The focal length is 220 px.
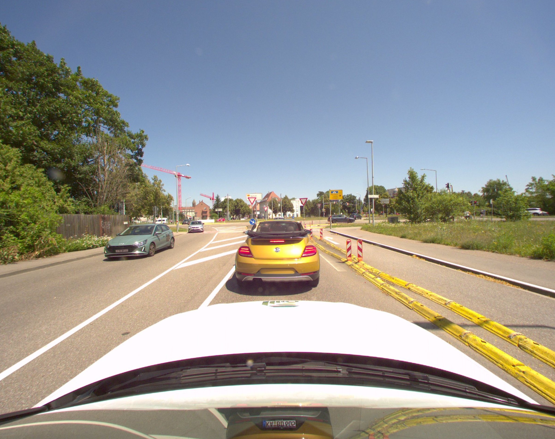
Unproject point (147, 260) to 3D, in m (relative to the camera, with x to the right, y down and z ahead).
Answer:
(-5.12, 1.60, 8.92)

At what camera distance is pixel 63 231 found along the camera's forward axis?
1230 cm

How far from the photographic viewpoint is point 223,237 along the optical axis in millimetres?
18291

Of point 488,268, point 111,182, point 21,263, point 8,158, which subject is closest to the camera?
point 488,268

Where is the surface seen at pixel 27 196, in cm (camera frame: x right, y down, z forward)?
(-1333, -120, 1198)

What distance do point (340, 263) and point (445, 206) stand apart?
22.3 metres

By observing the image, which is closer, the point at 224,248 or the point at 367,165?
the point at 224,248

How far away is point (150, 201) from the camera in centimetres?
3767

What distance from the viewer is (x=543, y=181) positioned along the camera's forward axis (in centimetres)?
4545

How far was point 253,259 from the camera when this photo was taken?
14.5 feet

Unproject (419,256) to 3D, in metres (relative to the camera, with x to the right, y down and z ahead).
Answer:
(5.02, 1.29, 7.95)

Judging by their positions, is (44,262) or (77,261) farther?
(77,261)

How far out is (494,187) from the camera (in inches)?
2854

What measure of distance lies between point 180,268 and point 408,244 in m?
9.52

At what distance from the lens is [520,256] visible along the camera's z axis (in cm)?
673

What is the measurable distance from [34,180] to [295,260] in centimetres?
1652

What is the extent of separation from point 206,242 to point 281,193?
205ft

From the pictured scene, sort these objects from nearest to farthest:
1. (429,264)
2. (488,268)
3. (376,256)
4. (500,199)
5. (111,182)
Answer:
(488,268), (429,264), (376,256), (111,182), (500,199)

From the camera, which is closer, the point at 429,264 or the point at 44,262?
the point at 429,264

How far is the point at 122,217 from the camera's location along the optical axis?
17.6 meters

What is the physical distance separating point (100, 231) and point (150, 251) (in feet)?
26.9

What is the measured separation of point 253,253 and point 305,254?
1046 millimetres

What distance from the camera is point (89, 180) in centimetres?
1797
